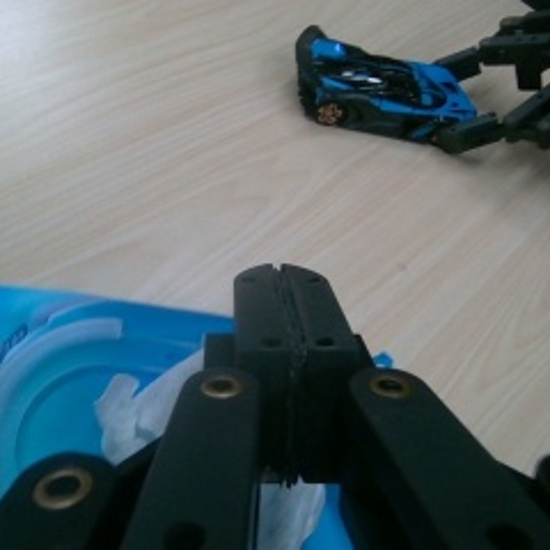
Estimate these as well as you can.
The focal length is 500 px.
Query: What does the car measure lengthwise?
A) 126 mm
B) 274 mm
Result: A
